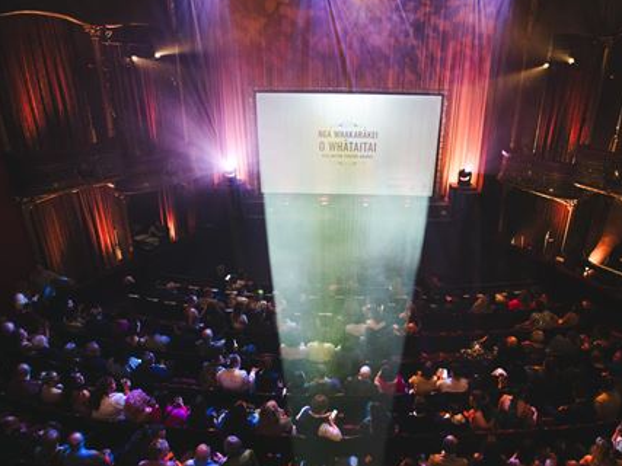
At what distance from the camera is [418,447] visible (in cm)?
520

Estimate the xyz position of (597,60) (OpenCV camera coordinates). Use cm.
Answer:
(594, -357, 850)

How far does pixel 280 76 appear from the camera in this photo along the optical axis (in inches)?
454

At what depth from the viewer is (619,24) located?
7.92 meters

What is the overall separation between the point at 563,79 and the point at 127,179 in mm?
10220

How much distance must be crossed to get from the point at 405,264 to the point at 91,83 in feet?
28.2

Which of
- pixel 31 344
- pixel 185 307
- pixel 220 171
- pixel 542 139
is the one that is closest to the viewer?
pixel 31 344

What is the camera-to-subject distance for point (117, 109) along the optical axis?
10.1m

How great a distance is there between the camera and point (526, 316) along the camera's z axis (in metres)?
7.97

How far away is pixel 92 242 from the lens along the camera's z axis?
9947mm

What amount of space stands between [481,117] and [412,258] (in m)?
4.25

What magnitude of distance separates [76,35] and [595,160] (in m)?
10.7

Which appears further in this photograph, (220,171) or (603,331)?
(220,171)

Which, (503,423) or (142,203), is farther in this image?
(142,203)

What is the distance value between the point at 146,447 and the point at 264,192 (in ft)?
26.3

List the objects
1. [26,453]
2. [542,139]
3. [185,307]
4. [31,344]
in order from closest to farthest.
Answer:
[26,453] → [31,344] → [185,307] → [542,139]

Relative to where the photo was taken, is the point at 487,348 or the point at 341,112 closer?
the point at 487,348

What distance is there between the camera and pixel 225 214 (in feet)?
39.9

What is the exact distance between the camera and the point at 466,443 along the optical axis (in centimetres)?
493

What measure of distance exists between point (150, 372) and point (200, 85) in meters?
8.01

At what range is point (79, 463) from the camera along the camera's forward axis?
4.84 meters

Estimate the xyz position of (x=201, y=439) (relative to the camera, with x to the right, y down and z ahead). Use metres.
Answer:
(-1.29, 2.47, 5.38)

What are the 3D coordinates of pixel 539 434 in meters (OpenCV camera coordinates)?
(2.81, 2.47, 5.15)
